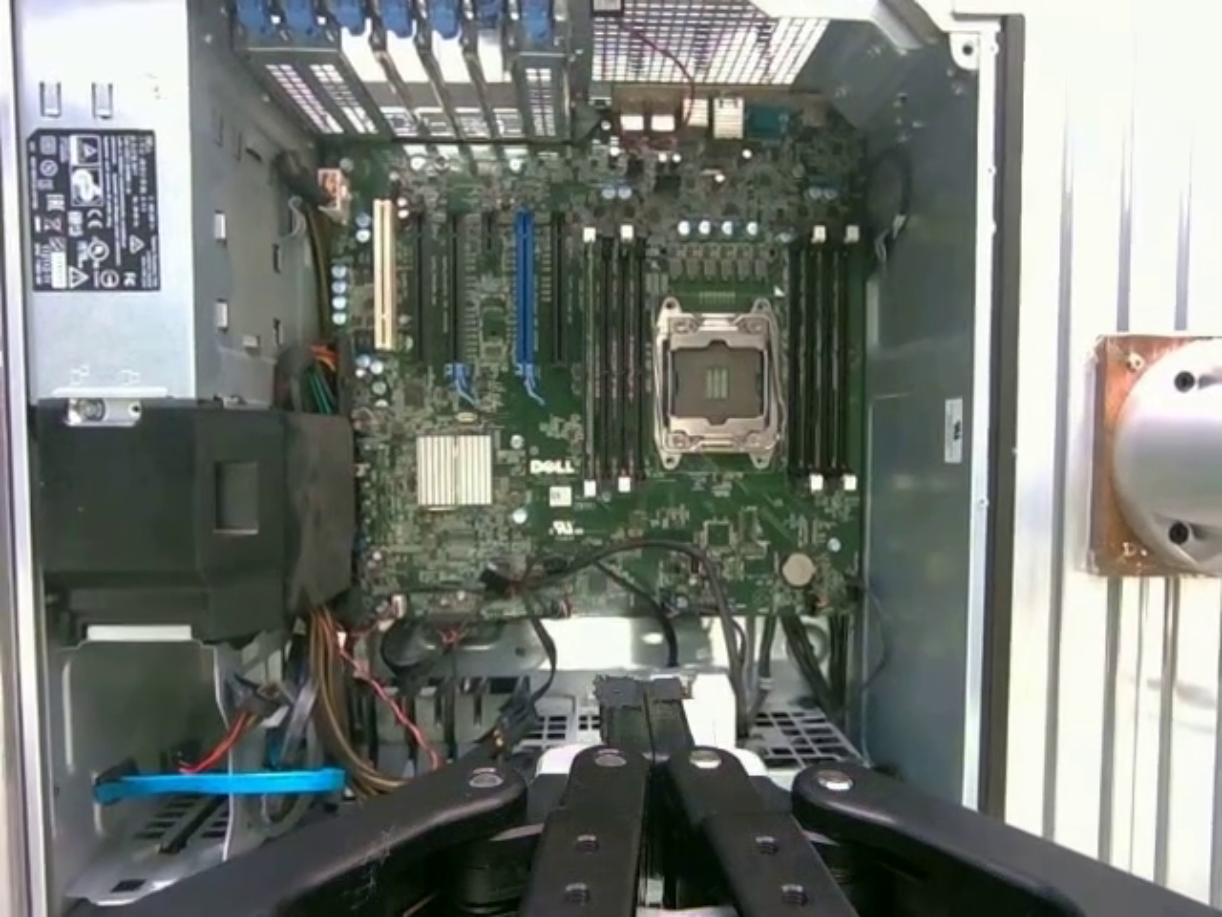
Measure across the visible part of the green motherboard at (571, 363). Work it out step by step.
Real span ≈ 31.6 cm
Edges: (347, 367), (860, 360)
Apparent span = sqrt((860 - 347)^2 + (367 - 360)^2) = 513 px
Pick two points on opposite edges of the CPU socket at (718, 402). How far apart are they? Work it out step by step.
Real span ≈ 8.4 cm
Edges: (718, 314), (718, 451)
Apparent span = 451 - 314 = 137 px
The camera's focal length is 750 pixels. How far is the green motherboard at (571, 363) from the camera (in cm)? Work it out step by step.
Depth = focal length * real span / apparent span = 750 * 31.6 / 513 = 46.2 cm
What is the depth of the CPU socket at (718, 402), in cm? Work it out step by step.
Depth = focal length * real span / apparent span = 750 * 8.4 / 137 = 46.0 cm
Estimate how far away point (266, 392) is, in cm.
38.0
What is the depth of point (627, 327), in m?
0.461
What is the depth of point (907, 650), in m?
0.405
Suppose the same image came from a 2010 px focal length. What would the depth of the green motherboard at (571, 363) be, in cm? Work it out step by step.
Depth = focal length * real span / apparent span = 2010 * 31.6 / 513 = 123.8 cm
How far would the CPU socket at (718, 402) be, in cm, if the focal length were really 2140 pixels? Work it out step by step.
Depth = focal length * real span / apparent span = 2140 * 8.4 / 137 = 131.2 cm
